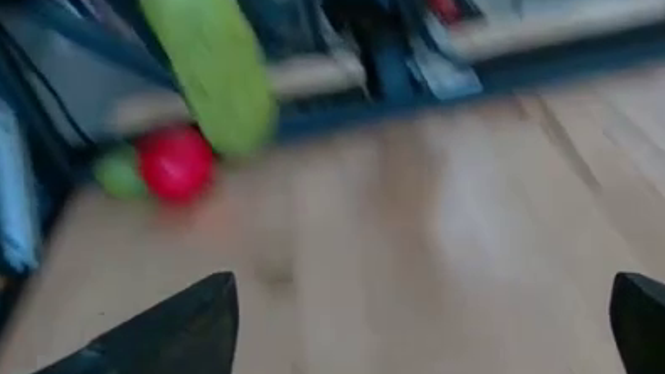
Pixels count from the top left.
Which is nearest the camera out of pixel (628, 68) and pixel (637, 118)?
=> pixel (637, 118)
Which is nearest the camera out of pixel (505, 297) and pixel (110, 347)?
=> pixel (110, 347)
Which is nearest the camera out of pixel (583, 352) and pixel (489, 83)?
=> pixel (583, 352)
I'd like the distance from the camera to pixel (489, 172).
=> 47.4 centimetres
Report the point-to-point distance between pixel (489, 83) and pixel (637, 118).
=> 15.0 centimetres
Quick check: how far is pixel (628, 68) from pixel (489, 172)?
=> 23.2 centimetres
